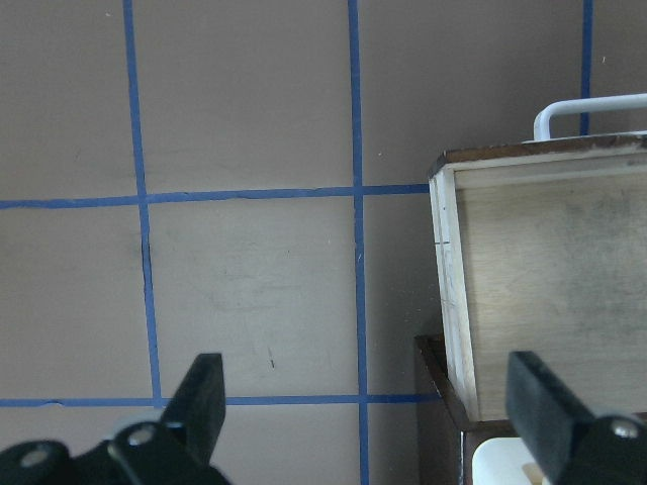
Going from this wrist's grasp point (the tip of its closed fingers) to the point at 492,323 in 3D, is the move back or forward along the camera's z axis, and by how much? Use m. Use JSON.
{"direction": "forward", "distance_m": 0.239}

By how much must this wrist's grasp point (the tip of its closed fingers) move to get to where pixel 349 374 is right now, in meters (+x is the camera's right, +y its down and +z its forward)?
(0.008, 0.111, 0.374)

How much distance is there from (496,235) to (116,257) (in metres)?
0.402

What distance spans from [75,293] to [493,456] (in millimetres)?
465

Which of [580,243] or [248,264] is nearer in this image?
[580,243]

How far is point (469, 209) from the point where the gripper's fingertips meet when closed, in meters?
0.274

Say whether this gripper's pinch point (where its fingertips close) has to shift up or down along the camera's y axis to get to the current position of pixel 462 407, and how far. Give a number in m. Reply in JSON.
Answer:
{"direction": "down", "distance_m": 0.083}

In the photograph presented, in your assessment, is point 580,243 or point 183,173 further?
point 183,173

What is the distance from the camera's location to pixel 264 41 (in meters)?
0.499

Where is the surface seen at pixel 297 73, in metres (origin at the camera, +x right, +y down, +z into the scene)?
(-0.036, -0.178, 0.501)

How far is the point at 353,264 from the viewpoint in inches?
20.48

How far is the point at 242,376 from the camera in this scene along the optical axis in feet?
1.766

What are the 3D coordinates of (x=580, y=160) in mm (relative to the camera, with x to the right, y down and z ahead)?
(194, -64, 368)

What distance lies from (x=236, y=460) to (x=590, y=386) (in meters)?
0.386

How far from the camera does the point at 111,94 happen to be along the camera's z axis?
51.0 cm

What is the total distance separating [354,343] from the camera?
52.9 centimetres

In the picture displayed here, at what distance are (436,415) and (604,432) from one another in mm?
318

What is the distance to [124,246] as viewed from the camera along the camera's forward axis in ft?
1.731

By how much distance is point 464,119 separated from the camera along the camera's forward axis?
50.0cm

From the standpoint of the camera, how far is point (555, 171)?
38.1 cm

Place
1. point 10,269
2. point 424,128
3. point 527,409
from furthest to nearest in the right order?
1. point 10,269
2. point 424,128
3. point 527,409

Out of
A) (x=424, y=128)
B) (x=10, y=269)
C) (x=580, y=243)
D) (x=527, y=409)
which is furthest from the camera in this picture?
(x=10, y=269)

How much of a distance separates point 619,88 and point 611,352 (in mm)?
278

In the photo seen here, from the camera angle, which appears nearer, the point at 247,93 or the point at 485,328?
the point at 485,328

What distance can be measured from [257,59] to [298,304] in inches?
10.57

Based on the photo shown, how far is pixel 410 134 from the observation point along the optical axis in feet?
1.651

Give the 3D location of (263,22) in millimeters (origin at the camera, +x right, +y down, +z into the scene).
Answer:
(-72, -230, 497)
